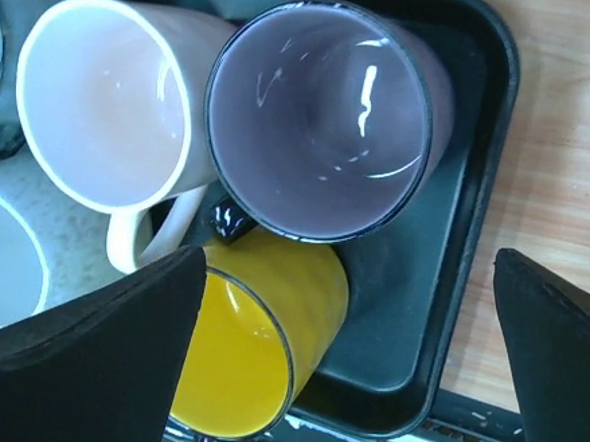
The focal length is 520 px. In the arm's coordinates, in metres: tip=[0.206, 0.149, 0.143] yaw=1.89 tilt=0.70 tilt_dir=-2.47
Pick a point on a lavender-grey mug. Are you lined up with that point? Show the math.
Lavender-grey mug: pixel (320, 117)
Going straight down, the gripper lands at: (383, 224)
Error right in the picture: about -0.053 m
Error up in the picture: about 0.031 m
Picture right, in the arm's axes = (cos(yaw), sin(yaw)) = (cos(1.89), sin(1.89)) = (-0.314, 0.949)
Picture up, in the arm's axes = (-sin(yaw), cos(yaw)) = (-0.949, -0.314)
Move = error right * picture right + error up * picture up = -0.053 * (-0.314, 0.949) + 0.031 * (-0.949, -0.314) = (-0.013, -0.060) m
Target = tip + move = (0.206, 0.149) + (-0.013, -0.060) = (0.193, 0.089) m
Distance to move = sqrt((-0.013)^2 + (-0.060)^2) = 0.061 m
Lined up (within 0.02 m)? 0.061 >= 0.02, so no
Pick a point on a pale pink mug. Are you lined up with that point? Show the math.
Pale pink mug: pixel (105, 104)
Going straight down, the gripper lands at: (383, 224)
Error right in the picture: about -0.145 m
Error up in the picture: about 0.039 m
Picture right, in the arm's axes = (cos(yaw), sin(yaw)) = (cos(1.89), sin(1.89)) = (-0.314, 0.949)
Picture up, in the arm's axes = (-sin(yaw), cos(yaw)) = (-0.949, -0.314)
Move = error right * picture right + error up * picture up = -0.145 * (-0.314, 0.949) + 0.039 * (-0.949, -0.314) = (0.009, -0.150) m
Target = tip + move = (0.206, 0.149) + (0.009, -0.150) = (0.215, -0.001) m
Distance to move = sqrt(0.009^2 + (-0.150)^2) = 0.150 m
Lined up (within 0.02 m)? 0.150 >= 0.02, so no
